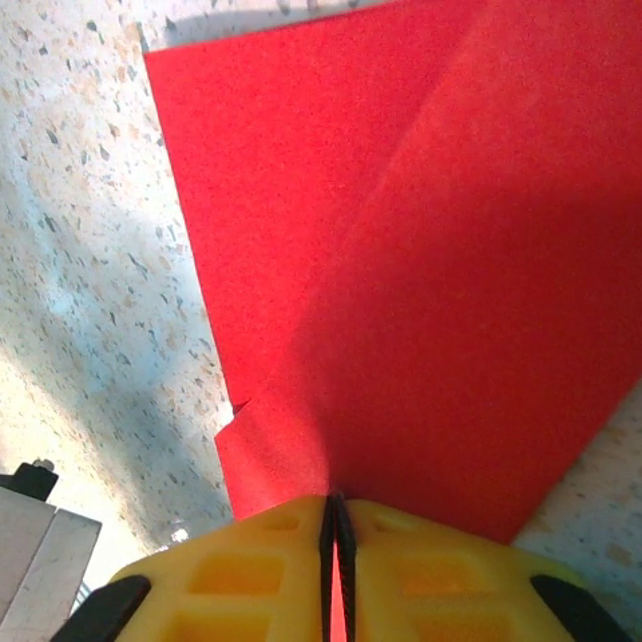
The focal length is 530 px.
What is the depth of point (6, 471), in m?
0.36
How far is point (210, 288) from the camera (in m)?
0.09
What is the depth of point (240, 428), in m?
0.10
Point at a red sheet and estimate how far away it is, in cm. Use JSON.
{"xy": [562, 199], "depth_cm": 4.8}
